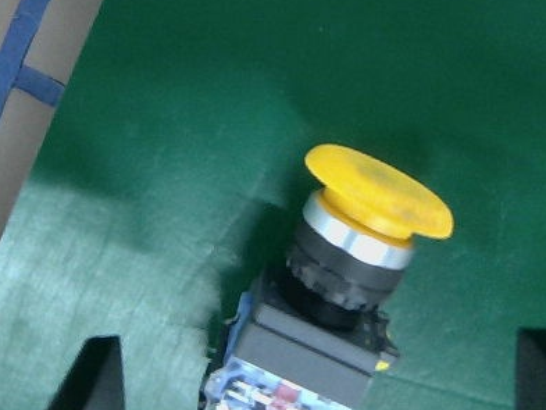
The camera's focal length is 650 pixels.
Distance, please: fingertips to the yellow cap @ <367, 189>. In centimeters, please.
4.1
